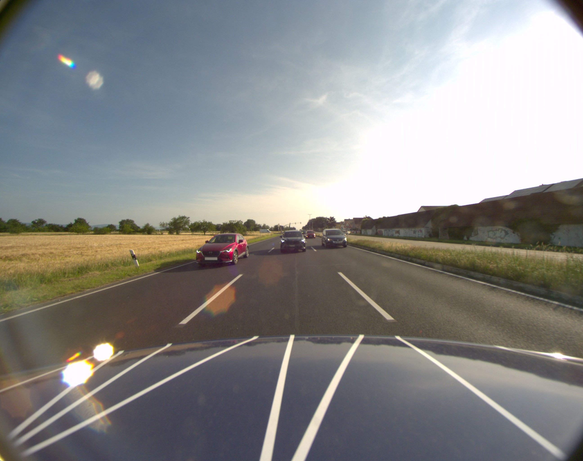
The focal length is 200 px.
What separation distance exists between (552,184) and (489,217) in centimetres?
2475

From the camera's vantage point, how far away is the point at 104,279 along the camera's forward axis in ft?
26.0

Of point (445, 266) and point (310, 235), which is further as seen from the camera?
point (310, 235)

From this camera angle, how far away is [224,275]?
8.09m

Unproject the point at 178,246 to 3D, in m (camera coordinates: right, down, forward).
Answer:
(-11.67, 1.42, 20.93)

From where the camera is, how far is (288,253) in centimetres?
1507

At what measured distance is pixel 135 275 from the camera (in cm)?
810

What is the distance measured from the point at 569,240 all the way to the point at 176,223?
81.8 metres

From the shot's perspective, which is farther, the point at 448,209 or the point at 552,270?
the point at 448,209

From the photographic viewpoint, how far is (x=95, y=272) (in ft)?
32.1

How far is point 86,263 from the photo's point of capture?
11.6 m

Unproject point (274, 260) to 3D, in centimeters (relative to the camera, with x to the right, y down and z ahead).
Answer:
(-102, 158, 1155)

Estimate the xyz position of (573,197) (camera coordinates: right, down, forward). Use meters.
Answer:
(30.95, -3.89, 22.56)

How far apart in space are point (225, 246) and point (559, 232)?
3435cm

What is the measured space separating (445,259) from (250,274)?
7.77 meters

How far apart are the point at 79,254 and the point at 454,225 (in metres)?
50.5

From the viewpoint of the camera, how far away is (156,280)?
7.55 metres

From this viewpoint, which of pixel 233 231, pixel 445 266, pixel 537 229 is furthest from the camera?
pixel 233 231

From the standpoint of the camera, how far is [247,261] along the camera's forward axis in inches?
454

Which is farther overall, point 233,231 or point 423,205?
point 423,205

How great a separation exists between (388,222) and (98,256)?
229 ft

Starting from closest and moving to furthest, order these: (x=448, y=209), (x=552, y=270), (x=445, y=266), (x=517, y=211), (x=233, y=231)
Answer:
(x=552, y=270) → (x=445, y=266) → (x=517, y=211) → (x=448, y=209) → (x=233, y=231)

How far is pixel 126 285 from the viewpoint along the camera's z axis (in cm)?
701
